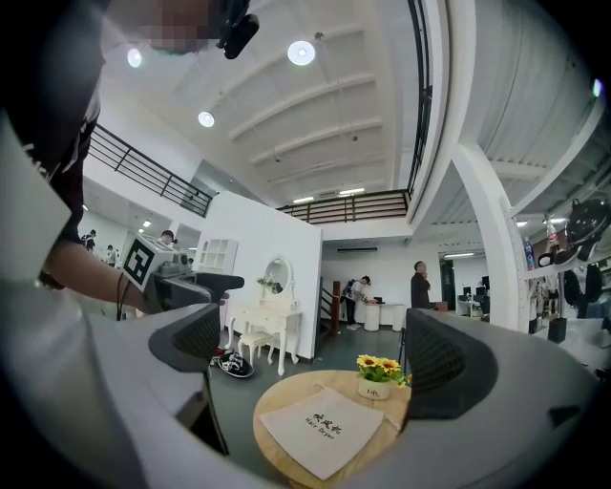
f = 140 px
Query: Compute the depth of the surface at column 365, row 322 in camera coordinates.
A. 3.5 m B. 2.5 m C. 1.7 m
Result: A. 3.5 m
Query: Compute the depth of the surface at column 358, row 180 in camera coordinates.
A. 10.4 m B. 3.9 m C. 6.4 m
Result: C. 6.4 m
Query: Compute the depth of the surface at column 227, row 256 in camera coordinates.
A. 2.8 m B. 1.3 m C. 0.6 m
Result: A. 2.8 m
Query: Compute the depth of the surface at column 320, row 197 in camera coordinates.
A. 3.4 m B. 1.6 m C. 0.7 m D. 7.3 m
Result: D. 7.3 m
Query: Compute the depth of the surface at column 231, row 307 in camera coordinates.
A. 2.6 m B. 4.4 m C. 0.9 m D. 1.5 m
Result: A. 2.6 m
